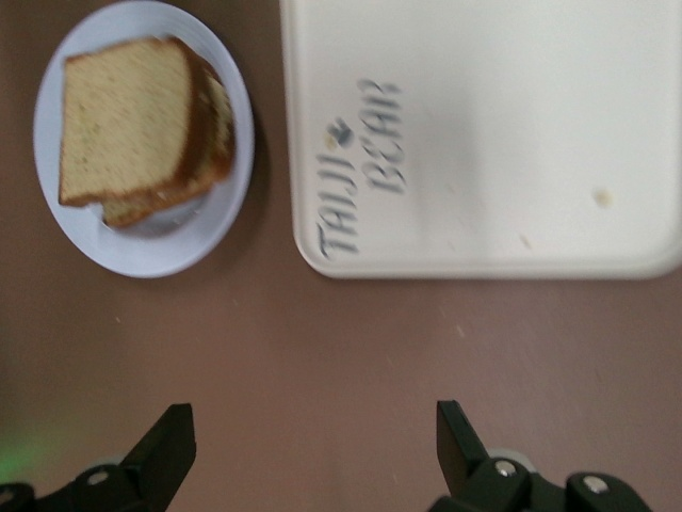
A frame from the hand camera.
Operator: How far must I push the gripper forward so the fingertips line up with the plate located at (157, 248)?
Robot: 19.6 centimetres
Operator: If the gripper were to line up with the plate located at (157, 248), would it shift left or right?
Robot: left
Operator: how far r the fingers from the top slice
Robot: 24.1 centimetres
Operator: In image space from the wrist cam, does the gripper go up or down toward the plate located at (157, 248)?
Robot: up
